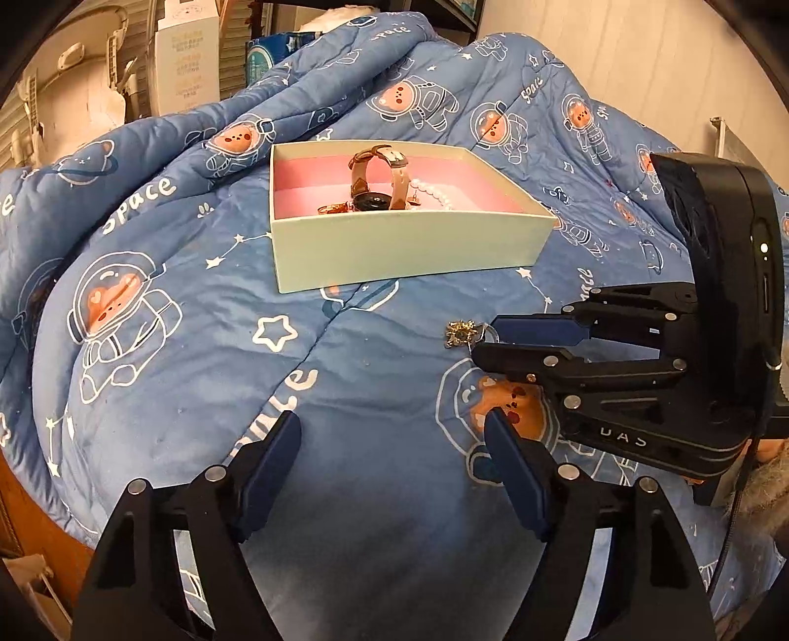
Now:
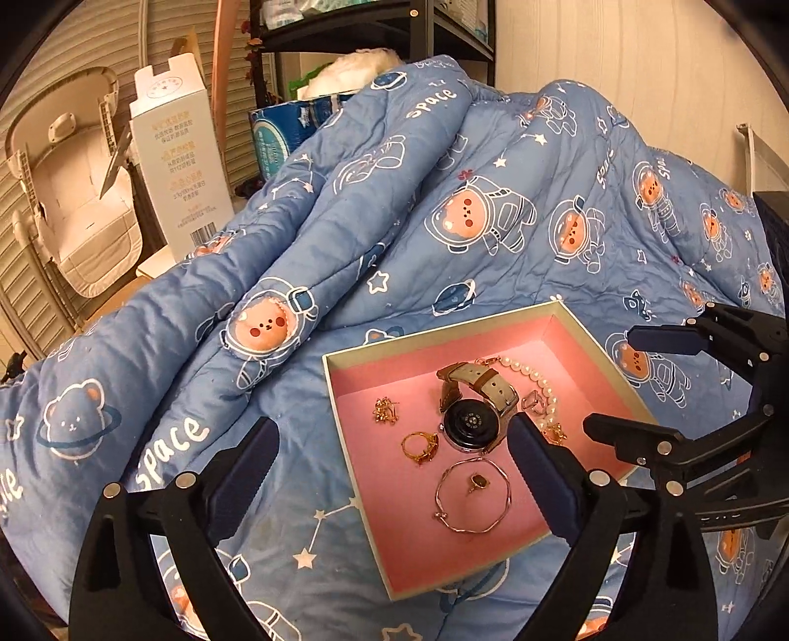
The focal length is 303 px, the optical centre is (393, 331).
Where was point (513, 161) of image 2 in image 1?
[441, 68]
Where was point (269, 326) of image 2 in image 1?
[239, 138]
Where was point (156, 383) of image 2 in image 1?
[148, 161]
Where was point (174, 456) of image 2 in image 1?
[142, 204]
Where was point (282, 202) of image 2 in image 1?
[263, 86]
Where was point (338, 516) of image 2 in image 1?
[253, 241]
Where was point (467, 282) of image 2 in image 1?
hidden
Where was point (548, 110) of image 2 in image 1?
[481, 42]
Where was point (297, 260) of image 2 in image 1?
[268, 105]
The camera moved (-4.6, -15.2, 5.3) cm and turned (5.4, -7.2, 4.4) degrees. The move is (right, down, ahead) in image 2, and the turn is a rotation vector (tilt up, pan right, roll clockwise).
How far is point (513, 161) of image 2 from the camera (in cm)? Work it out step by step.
In image 1: (441, 68)
Lens distortion: too large to triangulate
Depth ~ 24.7 cm
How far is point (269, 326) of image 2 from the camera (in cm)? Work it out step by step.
In image 1: (239, 138)
Lens distortion: too large to triangulate
Depth ~ 20.5 cm
